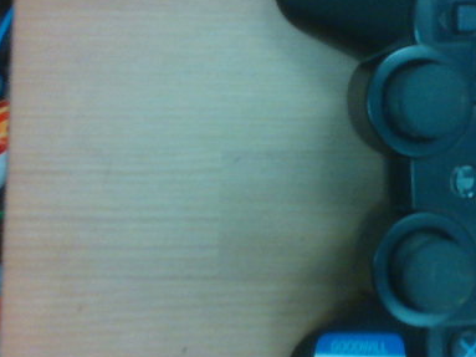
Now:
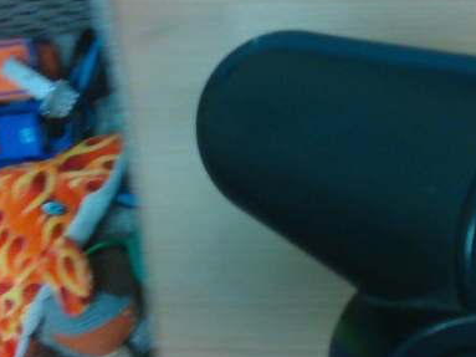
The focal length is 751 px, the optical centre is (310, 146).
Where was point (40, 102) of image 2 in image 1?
out of view
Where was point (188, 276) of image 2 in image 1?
[50, 142]
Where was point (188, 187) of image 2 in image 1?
[56, 50]
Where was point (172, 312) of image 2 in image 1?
[31, 179]
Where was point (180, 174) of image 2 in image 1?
[49, 37]
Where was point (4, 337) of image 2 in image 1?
out of view
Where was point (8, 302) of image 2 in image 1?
out of view
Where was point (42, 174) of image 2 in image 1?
out of view
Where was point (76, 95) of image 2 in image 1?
out of view
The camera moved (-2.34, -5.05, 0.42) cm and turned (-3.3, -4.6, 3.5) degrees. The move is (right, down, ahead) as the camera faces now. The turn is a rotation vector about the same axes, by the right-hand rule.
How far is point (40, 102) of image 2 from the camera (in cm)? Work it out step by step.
Match in image 1: out of view, so can't triangulate
Depth by eye ≈ 67.0 cm
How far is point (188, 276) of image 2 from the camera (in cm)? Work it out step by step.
Match in image 1: (50, 142)
Lens distortion: small
With the camera's turn undone = (50, 142) rotated by (3.3, 4.6, -3.5) degrees = (114, 113)
Parallax in y = 113 - 276 = -163 px
Pixels from centre = 113 - 146 = -33 px
Depth = (focal length · move down - pixels from centre · move ahead) / parallax = (751 · (-5.05) - (-33) · 0.42) / (-163) = (-3792.55 - (-13.86)) / (-163) = -3778.69 / (-163) = 23.2 cm
